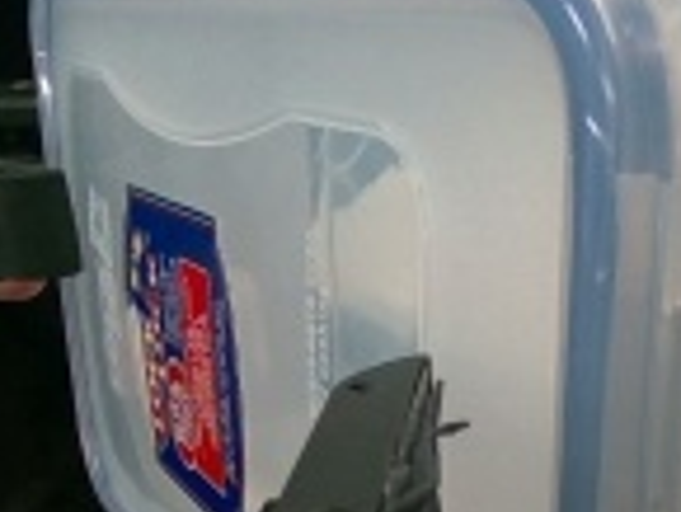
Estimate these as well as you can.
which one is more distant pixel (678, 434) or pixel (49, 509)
Measured from the camera, the farther of pixel (678, 434) and pixel (49, 509) is pixel (49, 509).

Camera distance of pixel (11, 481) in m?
From where the picture was taken, pixel (11, 481) is about 1.33 metres away.

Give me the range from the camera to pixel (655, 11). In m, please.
The camera sees pixel (655, 11) at a depth of 0.09 metres.

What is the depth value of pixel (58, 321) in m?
The depth at pixel (58, 321) is 1.32 metres.

